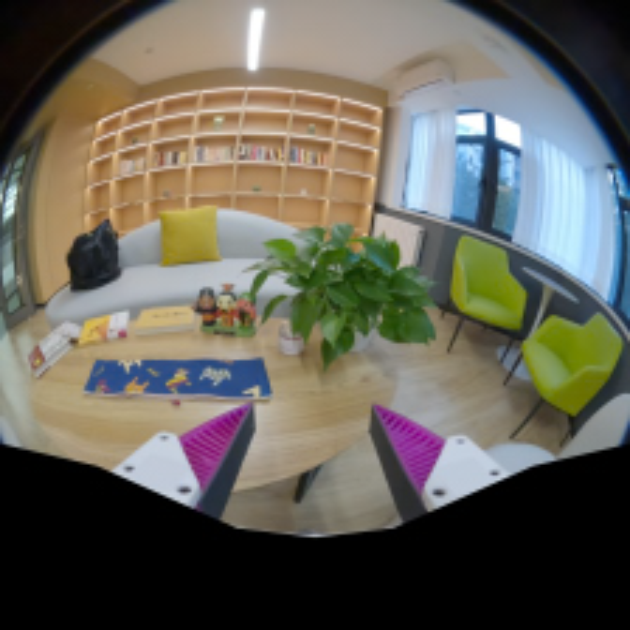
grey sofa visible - yep
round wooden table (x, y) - 268,417
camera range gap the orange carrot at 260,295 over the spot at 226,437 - can't see any orange carrot
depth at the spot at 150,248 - 1.3m
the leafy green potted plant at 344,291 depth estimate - 0.5m
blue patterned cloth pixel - 175,378
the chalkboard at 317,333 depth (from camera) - chalkboard not found
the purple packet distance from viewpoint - not found
